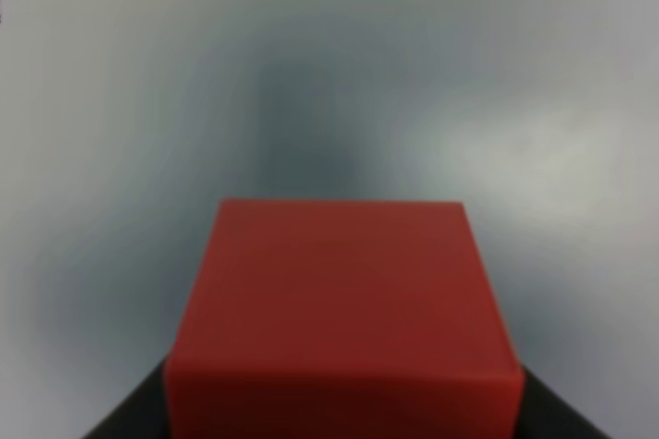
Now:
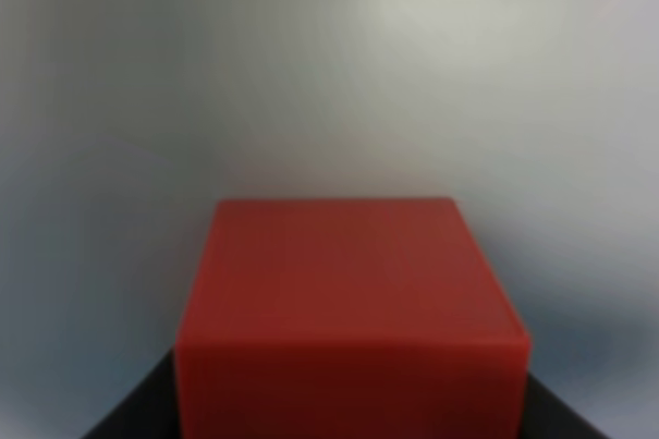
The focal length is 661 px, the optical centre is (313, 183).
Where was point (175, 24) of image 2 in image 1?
out of view
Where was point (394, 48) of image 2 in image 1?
out of view
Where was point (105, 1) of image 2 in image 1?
out of view
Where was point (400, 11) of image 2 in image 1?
out of view
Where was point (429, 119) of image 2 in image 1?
out of view
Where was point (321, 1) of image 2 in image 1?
out of view
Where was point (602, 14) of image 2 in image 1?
out of view
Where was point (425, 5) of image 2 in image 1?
out of view
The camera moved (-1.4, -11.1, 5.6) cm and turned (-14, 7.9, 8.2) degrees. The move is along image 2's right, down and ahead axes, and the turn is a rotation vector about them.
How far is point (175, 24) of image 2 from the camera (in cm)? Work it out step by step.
Match in image 1: out of view, so can't triangulate
Depth by eye ~ 10.0 cm
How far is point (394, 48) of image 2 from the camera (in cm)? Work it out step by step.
Match in image 1: out of view, so can't triangulate
Depth by eye ~ 10.2 cm
